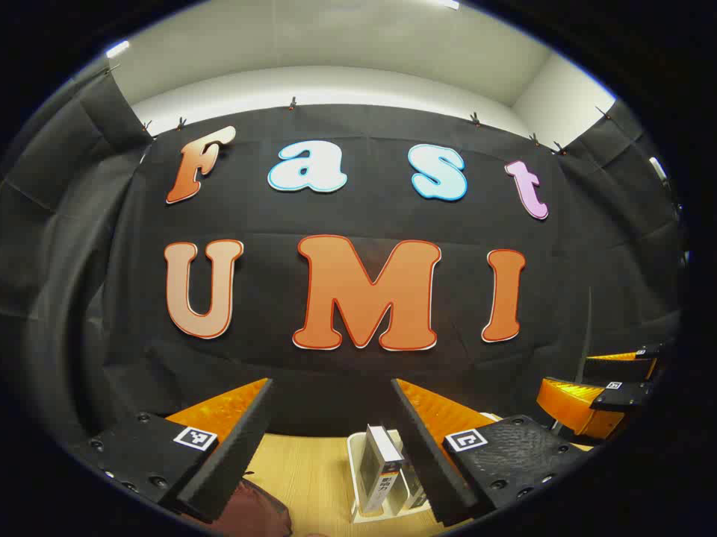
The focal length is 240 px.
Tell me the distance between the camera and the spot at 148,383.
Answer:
39.5 centimetres
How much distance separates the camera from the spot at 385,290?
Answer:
47.0 centimetres
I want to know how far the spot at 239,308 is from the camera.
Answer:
45.0 centimetres
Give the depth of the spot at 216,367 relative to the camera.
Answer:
43.6 centimetres
